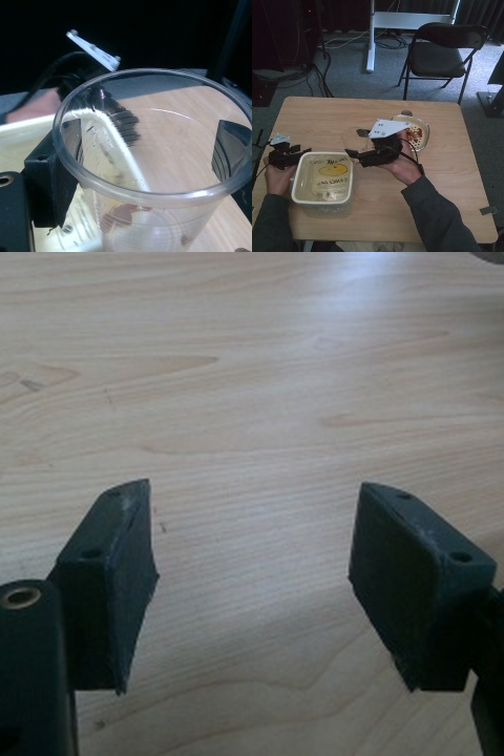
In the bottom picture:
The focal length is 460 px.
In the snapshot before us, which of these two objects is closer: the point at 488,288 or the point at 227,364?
the point at 227,364

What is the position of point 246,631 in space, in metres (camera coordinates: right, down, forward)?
(-0.002, 0.044, 0.156)

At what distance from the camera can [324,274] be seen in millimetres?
318

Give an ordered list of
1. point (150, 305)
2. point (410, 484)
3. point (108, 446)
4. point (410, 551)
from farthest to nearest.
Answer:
1. point (150, 305)
2. point (410, 484)
3. point (108, 446)
4. point (410, 551)

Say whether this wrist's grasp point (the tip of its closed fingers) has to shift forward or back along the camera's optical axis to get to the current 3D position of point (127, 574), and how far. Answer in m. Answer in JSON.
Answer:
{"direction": "back", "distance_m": 0.030}

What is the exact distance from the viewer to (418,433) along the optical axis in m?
0.245

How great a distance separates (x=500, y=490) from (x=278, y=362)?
130 millimetres

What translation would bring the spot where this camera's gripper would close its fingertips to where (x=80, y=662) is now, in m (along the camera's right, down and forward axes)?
(-0.030, 0.021, -0.036)

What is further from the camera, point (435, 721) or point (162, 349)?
point (162, 349)

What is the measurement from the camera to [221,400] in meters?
0.218

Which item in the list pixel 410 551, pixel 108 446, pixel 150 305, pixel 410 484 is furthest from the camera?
pixel 150 305

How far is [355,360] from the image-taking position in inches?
10.55

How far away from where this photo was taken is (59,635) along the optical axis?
0.060m

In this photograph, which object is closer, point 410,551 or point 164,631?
point 410,551

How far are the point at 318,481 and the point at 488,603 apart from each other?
0.427 feet

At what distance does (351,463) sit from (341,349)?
8.8 centimetres

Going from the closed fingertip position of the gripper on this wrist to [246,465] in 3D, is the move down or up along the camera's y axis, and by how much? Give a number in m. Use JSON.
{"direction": "up", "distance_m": 0.023}

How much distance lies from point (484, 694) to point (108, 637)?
61mm

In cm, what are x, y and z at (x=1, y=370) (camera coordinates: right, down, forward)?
(-11.1, -5.9, 19.0)

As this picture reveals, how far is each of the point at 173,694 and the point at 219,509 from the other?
72 mm

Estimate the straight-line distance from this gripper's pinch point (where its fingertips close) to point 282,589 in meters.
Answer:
0.063

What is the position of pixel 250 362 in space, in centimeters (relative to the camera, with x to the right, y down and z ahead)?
(-0.1, -7.5, 24.0)

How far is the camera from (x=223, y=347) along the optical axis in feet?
0.793

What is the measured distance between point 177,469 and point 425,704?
0.411 ft

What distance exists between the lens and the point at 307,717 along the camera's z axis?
0.146 meters

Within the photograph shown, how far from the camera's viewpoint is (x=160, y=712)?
0.134 meters

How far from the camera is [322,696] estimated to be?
15.2 centimetres
